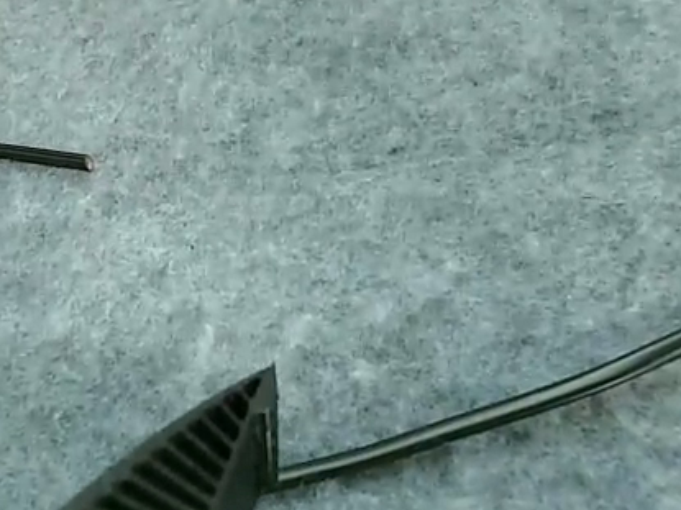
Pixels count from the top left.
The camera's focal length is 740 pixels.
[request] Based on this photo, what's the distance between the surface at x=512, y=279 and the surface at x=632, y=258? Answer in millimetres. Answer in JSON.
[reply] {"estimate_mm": 27}
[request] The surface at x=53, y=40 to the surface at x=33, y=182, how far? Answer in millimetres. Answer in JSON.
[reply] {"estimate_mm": 45}
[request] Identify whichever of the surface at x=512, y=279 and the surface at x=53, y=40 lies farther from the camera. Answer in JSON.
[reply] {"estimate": "surface at x=53, y=40"}
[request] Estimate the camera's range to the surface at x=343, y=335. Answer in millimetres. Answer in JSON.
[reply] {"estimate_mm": 172}
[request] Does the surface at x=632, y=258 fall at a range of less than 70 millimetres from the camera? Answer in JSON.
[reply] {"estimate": false}
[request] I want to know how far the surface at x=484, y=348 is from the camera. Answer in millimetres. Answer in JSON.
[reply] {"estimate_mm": 167}
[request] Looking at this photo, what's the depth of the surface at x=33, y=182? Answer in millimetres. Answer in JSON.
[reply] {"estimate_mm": 197}
